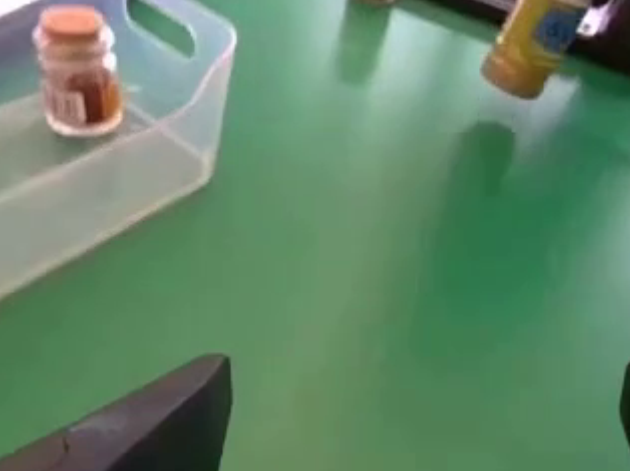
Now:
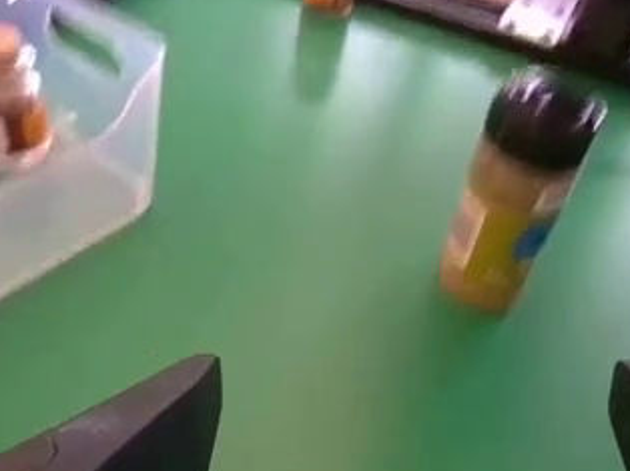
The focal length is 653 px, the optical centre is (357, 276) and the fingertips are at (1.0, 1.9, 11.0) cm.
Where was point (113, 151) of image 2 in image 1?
[183, 128]
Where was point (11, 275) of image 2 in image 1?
[90, 235]
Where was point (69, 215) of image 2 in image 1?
[140, 183]
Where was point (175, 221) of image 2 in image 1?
[234, 193]
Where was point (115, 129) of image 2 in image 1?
[187, 109]
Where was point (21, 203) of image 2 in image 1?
[98, 171]
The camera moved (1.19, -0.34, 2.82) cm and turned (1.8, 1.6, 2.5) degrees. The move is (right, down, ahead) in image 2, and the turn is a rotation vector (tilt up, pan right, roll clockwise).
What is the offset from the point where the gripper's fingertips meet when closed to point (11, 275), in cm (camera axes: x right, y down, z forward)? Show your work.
In image 1: (90, 235)
Lens distortion: small
Corrected for the turn = (90, 235) rotated by (-1.8, -1.6, -2.5) degrees = (68, 267)
Parallax in x = 68 - 11 = 57 px
Pixels from centre = 68 - 357 = -289 px
Depth = (focal length * move right - pixels from centre * move ahead) / parallax = (653 * 1.19 - (-289) * 2.82) / 57 = (777.07 - (-814.98)) / 57 = 1592.05 / 57 = 27.9 cm
Right of the camera = (x - centre x) * depth / focal length = (11 - 357) * 27.9 / 653 = -14.8 cm
Down from the camera = (y - centre y) * depth / focal length = (275 - 276) * 27.9 / 653 = 0.0 cm
From the fingertips = (right, down, depth) - fingertips = (-14.8, 0.0, 27.9) - (1.0, 1.9, 11.0) = (-15.8, -1.9, 16.9) cm
Would closing now pinch that exact spot? no
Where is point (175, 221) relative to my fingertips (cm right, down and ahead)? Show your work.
In image 1: (234, 193)
Lens distortion: small
Corrected for the turn = (234, 193) rotated by (-1.8, -1.6, -2.5) degrees = (212, 219)
Parallax in x = 212 - 175 = 37 px
Pixels from centre = 212 - 357 = -145 px
Depth = (focal length * move right - pixels from centre * move ahead) / parallax = (653 * 1.19 - (-145) * 2.82) / 37 = (777.07 - (-408.9)) / 37 = 1185.97 / 37 = 32.1 cm
Right of the camera = (x - centre x) * depth / focal length = (175 - 357) * 32.1 / 653 = -8.9 cm
Down from the camera = (y - centre y) * depth / focal length = (221 - 276) * 32.1 / 653 = -2.7 cm
From the fingertips = (right, down, depth) - fingertips = (-8.9, -2.7, 32.1) - (1.0, 1.9, 11.0) = (-9.9, -4.6, 21.1) cm
Would closing now pinch that exact spot? no
